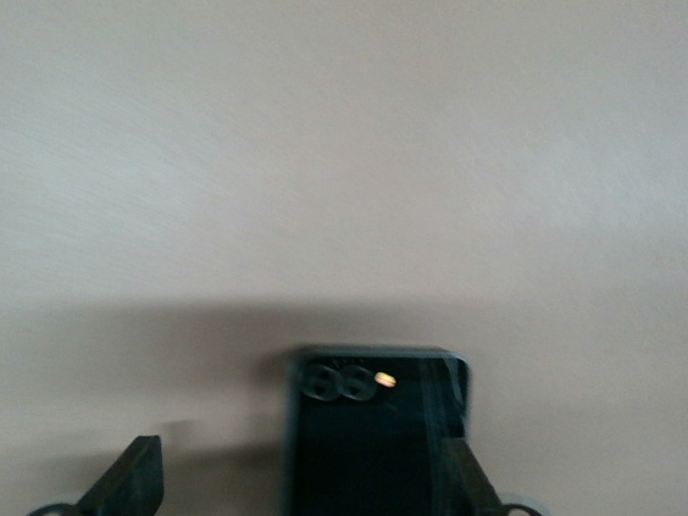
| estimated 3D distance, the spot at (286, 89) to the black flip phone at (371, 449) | 135 mm |
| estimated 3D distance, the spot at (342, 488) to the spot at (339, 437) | 18 mm |
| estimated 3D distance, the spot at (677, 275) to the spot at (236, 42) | 230 mm |
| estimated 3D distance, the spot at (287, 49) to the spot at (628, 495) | 256 mm |
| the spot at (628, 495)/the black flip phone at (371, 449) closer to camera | The black flip phone at (371, 449) |
